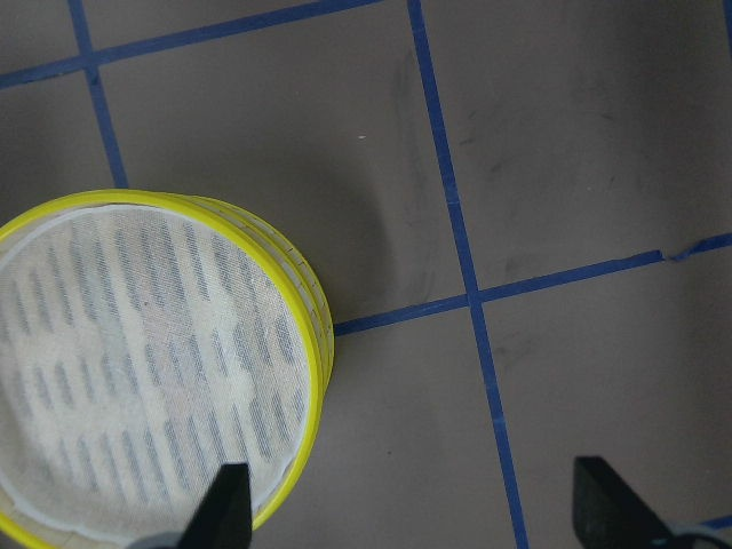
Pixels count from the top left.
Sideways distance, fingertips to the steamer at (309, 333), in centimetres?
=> 4.5 cm left.
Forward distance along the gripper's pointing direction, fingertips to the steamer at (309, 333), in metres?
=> 0.134 m.
